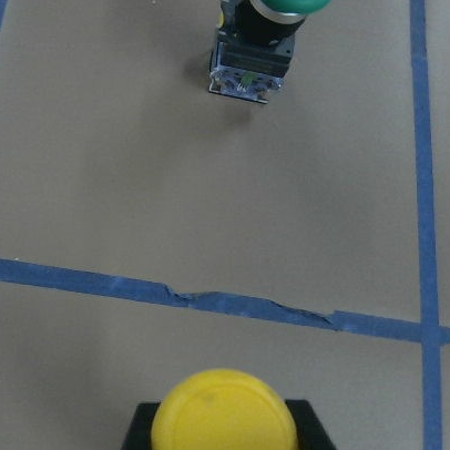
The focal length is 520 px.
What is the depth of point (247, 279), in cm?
24.6
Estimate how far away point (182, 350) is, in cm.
23.2
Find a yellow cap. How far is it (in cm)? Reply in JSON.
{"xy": [223, 432], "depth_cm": 13.2}
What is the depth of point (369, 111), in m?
0.281
